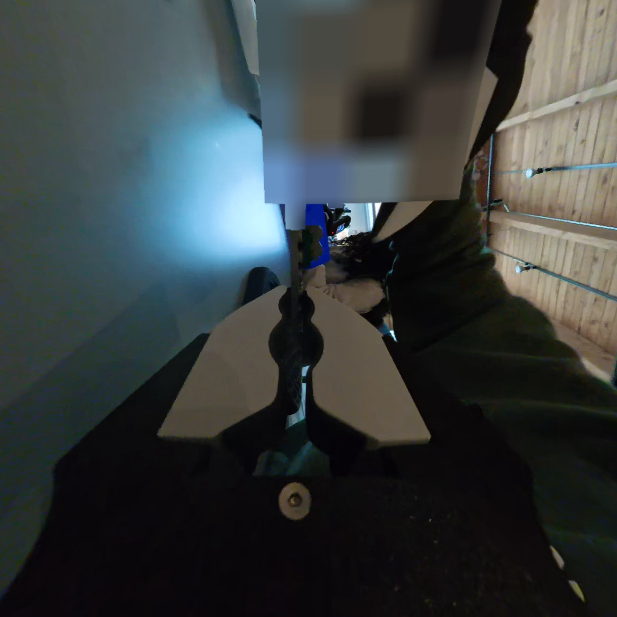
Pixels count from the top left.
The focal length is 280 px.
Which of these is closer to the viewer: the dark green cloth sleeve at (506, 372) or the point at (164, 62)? point at (164, 62)
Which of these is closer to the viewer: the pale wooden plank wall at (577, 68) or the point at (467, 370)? point at (467, 370)
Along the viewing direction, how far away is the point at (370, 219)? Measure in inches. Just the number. 135.0
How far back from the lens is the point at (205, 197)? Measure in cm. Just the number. 21.3
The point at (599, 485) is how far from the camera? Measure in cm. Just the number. 20.3
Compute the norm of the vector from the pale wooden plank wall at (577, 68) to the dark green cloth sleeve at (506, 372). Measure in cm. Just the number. 435.9
